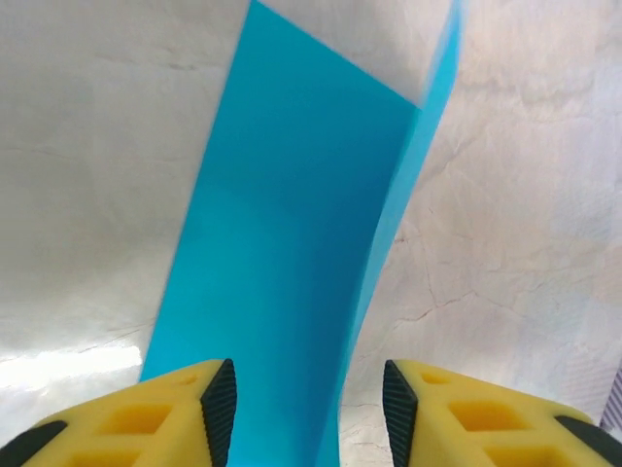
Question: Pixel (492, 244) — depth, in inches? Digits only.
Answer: 9

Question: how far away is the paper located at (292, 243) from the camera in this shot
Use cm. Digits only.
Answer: 15

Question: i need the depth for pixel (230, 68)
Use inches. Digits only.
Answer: 5

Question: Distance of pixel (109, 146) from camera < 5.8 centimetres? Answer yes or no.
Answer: no

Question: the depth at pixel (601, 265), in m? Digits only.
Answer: 0.36

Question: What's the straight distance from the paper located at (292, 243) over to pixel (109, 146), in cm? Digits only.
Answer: 7

